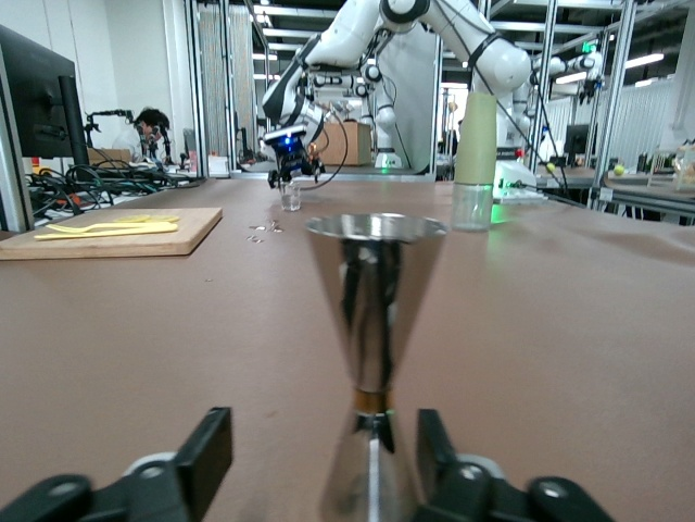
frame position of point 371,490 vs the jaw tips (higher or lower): lower
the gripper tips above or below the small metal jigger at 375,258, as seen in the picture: below
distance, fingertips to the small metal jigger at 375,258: 7.4cm
